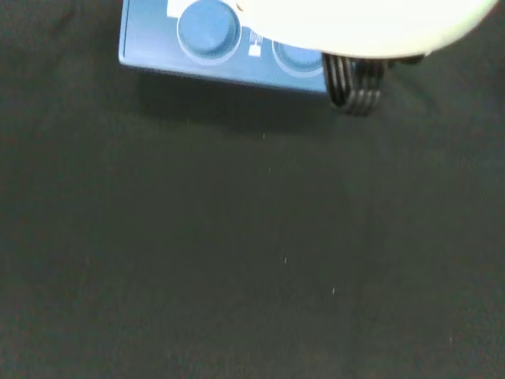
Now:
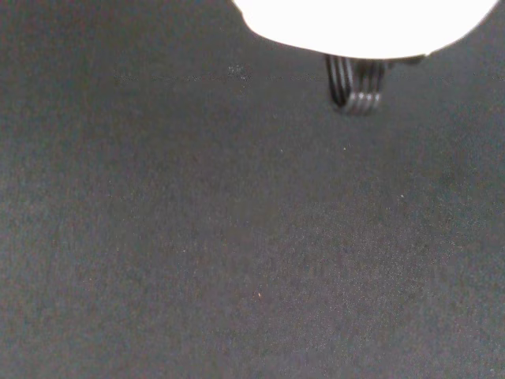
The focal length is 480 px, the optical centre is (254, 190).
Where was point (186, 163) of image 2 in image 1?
[164, 284]
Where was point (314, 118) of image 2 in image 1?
[256, 241]
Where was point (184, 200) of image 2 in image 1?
[163, 315]
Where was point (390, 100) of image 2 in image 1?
[309, 223]
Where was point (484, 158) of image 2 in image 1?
[384, 258]
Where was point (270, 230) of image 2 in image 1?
[232, 331]
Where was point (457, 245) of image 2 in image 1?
[379, 329]
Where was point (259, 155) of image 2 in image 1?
[219, 273]
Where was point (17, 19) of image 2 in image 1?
[40, 195]
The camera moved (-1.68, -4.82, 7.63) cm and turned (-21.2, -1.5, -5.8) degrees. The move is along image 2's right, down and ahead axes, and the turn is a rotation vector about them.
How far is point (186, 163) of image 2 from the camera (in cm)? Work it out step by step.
Match in image 1: (164, 284)
Lens distortion: small
Corrected for the turn = (164, 284) rotated by (21.2, 1.5, 5.8) degrees = (177, 96)
Parallax in y = 96 - 163 = -67 px
Pixels from centre = 96 - 190 = -94 px
Depth = (focal length × move down - pixels from centre × move ahead) / parallax = (480 × (-4.82) - (-94) × 7.63) / (-67) = (-2313.6 - (-717.22)) / (-67) = -1596.38 / (-67) = 23.8 cm
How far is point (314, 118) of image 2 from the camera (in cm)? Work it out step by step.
Match in image 1: (256, 241)
Lens distortion: small
Corrected for the turn = (256, 241) rotated by (21.2, 1.5, 5.8) degrees = (273, 61)
Parallax in y = 61 - 118 = -57 px
Pixels from centre = 61 - 190 = -129 px
Depth = (focal length × move down - pixels from centre × move ahead) / parallax = (480 × (-4.82) - (-129) × 7.63) / (-57) = (-2313.6 - (-984.27)) / (-57) = -1329.33 / (-57) = 23.3 cm
